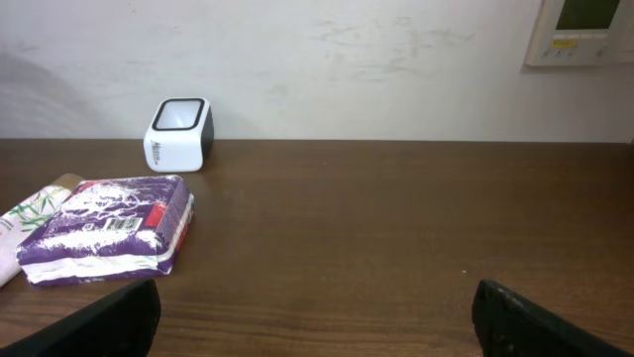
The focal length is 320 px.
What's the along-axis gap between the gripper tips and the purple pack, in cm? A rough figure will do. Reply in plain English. Ignoring sideways offset, the purple pack is ahead of the fingertips along the gripper's axis by 18 cm.
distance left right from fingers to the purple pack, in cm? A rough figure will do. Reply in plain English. The lateral move that lines the hand up with the purple pack is 19 cm left.
